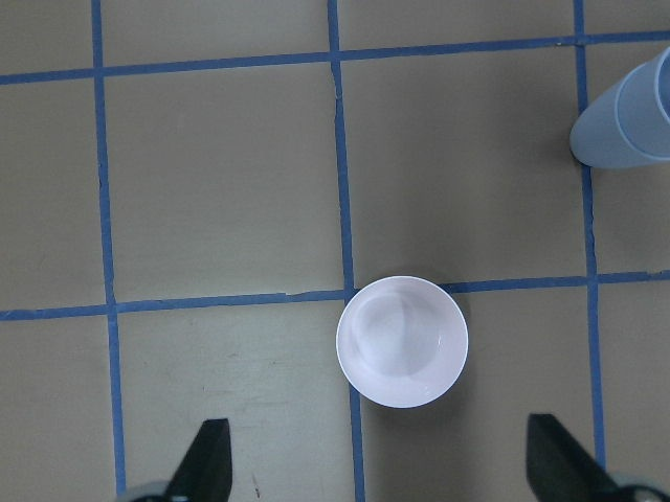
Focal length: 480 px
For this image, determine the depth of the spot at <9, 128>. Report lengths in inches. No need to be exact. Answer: approximately 19 inches
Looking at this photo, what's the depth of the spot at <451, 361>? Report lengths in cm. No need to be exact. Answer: approximately 46 centimeters
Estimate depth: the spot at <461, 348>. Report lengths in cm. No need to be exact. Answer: approximately 46 centimeters
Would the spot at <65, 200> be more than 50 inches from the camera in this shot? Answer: no
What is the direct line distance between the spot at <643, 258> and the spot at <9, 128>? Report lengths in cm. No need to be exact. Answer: approximately 65 centimeters
